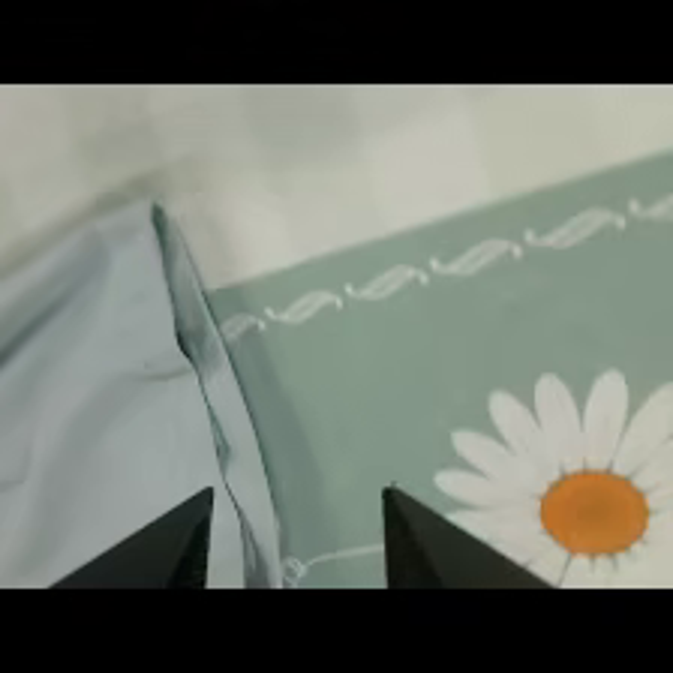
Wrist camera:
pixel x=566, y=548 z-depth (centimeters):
28.6
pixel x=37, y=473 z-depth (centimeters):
36.0
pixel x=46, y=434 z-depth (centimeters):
35.2
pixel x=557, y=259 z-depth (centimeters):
25.6
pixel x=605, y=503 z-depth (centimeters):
27.5
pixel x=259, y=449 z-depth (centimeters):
31.8
